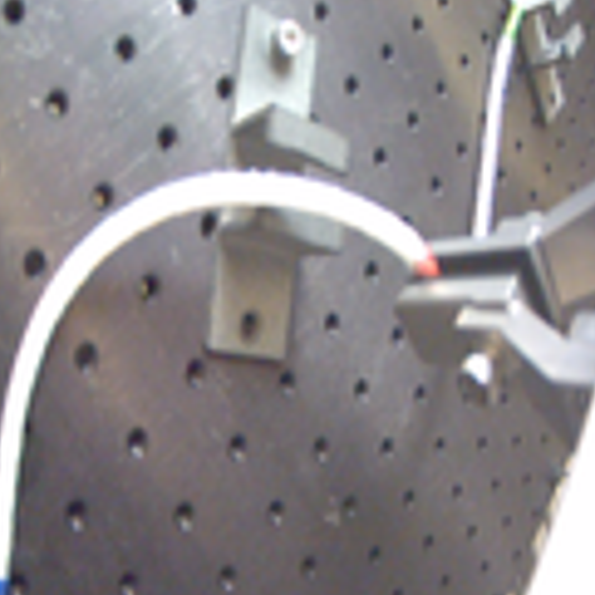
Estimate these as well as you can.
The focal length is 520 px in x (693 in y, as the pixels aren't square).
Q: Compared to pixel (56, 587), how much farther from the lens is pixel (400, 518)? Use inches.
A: 3.2
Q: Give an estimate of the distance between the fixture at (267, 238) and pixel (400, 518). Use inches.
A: 4.6
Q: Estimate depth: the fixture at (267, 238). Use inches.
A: 6.1
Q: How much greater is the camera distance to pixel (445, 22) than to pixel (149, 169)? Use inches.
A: 3.1
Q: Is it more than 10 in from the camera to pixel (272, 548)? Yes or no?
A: No.
